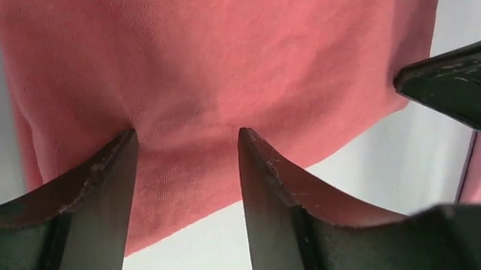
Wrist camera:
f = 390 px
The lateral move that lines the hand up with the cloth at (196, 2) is 0.006 metres right.
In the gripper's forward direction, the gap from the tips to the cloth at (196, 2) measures 0.030 metres.
